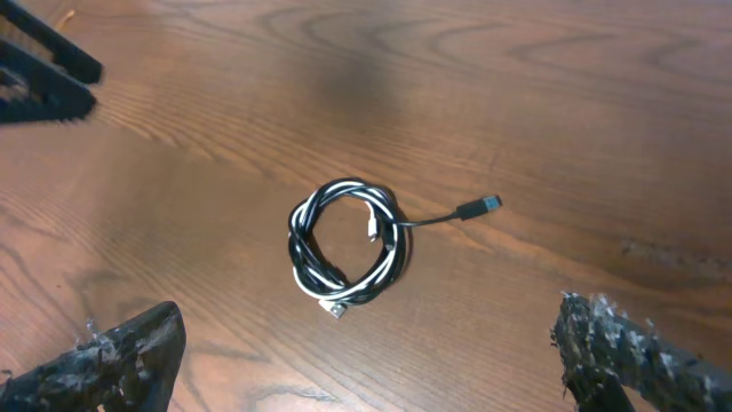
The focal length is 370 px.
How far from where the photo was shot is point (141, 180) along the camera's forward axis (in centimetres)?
52.6

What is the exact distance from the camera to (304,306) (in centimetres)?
38.5

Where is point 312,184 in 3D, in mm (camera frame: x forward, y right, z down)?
(443, -59, -23)

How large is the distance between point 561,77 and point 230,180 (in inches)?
16.27

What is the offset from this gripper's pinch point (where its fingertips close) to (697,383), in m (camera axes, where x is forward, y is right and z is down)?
(-0.037, 0.052, -0.007)

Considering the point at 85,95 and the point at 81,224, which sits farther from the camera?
the point at 81,224

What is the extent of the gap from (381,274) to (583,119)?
264 millimetres

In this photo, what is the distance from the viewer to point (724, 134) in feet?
1.117

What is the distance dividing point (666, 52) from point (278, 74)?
1.531 ft

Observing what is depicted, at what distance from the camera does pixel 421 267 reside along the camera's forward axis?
368mm

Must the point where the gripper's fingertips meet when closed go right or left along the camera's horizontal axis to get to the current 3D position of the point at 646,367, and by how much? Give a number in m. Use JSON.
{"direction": "right", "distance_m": 0.050}

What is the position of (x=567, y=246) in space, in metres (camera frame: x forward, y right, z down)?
(0.338, 0.188, 0.039)

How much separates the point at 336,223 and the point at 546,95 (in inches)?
10.65

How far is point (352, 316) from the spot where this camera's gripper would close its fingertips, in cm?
28.3

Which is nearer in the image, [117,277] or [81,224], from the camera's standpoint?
[117,277]

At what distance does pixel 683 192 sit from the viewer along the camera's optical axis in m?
0.330

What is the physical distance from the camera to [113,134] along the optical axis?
58.6 centimetres

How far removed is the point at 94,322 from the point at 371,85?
1.486 ft

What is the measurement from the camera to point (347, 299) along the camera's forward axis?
0.361 meters

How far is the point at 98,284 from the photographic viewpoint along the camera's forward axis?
473mm

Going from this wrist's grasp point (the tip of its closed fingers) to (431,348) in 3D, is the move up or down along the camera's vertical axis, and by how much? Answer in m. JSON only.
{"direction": "down", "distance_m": 0.096}

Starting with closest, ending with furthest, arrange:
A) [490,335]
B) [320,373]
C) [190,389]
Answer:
1. [490,335]
2. [320,373]
3. [190,389]

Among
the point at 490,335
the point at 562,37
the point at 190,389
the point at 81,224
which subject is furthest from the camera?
the point at 81,224

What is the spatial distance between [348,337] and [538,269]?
189 millimetres

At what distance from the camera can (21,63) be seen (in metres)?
0.164

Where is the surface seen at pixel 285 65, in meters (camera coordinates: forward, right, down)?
(0.540, -0.112, -0.202)

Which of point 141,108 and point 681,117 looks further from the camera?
point 141,108
